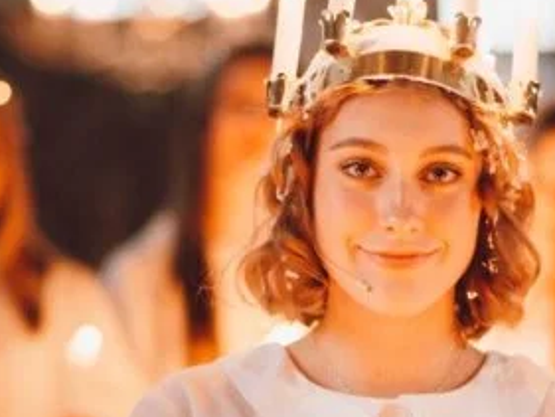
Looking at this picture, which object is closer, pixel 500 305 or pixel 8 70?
pixel 500 305

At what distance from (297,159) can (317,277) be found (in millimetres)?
155

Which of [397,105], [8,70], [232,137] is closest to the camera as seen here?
[397,105]

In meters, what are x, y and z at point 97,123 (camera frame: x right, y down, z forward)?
(-1.00, -0.47, 17.65)

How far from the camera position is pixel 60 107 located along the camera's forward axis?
17.6 metres

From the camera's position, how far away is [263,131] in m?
7.87

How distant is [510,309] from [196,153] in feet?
12.7

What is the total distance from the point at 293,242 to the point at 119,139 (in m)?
13.6

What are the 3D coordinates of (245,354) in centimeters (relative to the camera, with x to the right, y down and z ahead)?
(-4, 19, 412)

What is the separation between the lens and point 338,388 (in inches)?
160

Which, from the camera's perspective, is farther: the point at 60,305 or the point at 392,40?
the point at 60,305

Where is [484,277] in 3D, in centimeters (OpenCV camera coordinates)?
(27, 9, 414)

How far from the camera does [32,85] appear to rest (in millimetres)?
17529

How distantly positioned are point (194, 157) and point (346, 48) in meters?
3.99

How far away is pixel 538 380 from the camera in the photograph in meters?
4.07

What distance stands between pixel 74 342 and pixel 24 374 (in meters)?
0.21

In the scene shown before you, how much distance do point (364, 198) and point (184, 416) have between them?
1.19ft

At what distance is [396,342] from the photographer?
4060 mm

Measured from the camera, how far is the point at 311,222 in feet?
13.4

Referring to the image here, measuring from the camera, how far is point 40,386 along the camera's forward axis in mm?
8072

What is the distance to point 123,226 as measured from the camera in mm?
17469

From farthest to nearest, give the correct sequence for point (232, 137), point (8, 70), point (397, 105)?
point (8, 70), point (232, 137), point (397, 105)

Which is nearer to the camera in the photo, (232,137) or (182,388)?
(182,388)
